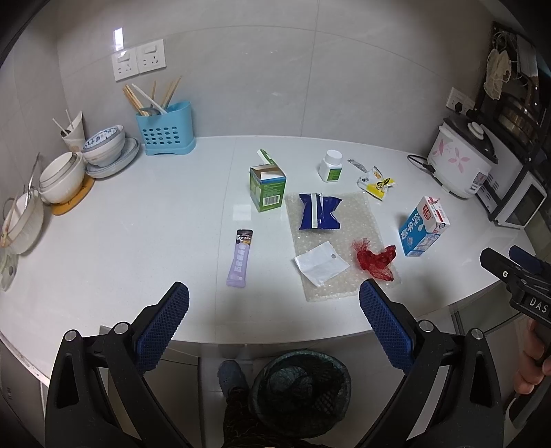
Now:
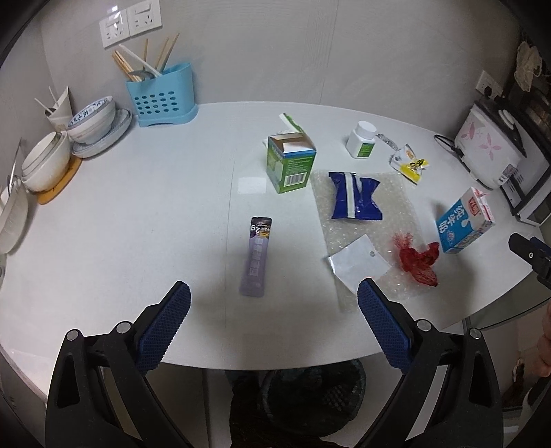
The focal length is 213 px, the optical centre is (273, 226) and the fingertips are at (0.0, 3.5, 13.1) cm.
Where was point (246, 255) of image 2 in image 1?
[232, 257]
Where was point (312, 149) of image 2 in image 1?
[283, 176]
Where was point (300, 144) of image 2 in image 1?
[274, 173]
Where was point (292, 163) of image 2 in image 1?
[268, 187]
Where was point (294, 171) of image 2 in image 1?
[270, 193]
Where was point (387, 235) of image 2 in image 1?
[349, 242]
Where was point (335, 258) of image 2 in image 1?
[300, 259]
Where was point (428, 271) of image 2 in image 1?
[384, 269]
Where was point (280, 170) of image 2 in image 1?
[259, 193]
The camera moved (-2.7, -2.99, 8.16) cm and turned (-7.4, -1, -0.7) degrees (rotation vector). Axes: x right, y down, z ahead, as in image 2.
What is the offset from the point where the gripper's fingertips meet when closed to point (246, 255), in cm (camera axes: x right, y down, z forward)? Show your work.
Match in image 1: (232, 257)
Lens distortion: small
Corrected for the turn = (232, 257) rotated by (7.4, 1, 0.7) degrees = (236, 229)
Disparity in y = 229 - 255 = -26 px
Pixels from centre = 229 - 226 = 3 px
Depth = (focal length · move down - pixels from centre · move ahead) / disparity = (213 · (-2.99) - 3 · 8.16) / (-26) = (-636.87 - 24.48) / (-26) = -661.35 / (-26) = 25.4 cm
Right of the camera = (x - centre x) · depth / focal length = (246 - 273) · 25.4 / 213 = -3.2 cm
Down from the camera = (y - centre y) · depth / focal length = (255 - 226) · 25.4 / 213 = 3.5 cm
Offset = (right, down, depth) - fingertips = (-3.2, 3.5, 25.4) - (0.0, 3.5, 13.1) = (-3.2, 0.0, 12.3) cm
Between the fingers? no
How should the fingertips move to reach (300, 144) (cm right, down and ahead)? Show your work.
Match in image 1: (274, 173)
Lens distortion: too large to triangulate
Depth by eye ≈ 26.2 cm
Right of the camera ≈ 3.6 cm
Down from the camera ≈ -10.8 cm
Offset = (right, down, depth) - fingertips = (3.6, -10.8, 26.2) - (0.0, 3.5, 13.1) = (3.6, -14.3, 13.1) cm
Between the fingers? no
